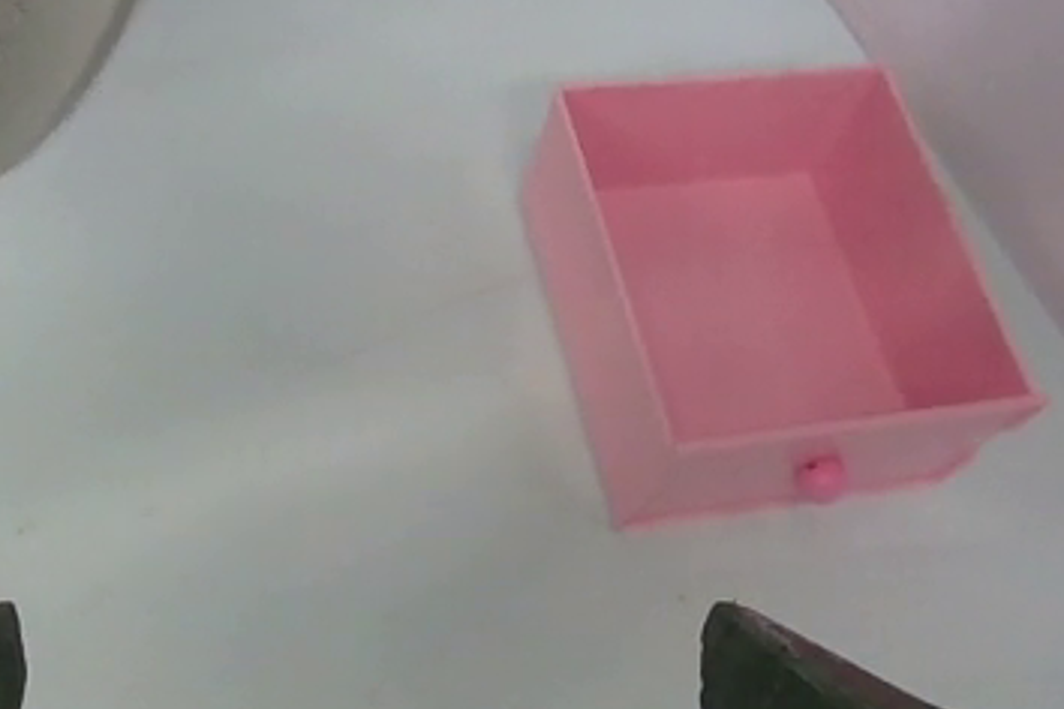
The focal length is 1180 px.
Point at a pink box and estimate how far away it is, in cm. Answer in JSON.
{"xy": [779, 325], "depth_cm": 51.8}
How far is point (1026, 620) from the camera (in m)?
0.476
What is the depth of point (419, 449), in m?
0.478
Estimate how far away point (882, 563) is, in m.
0.480
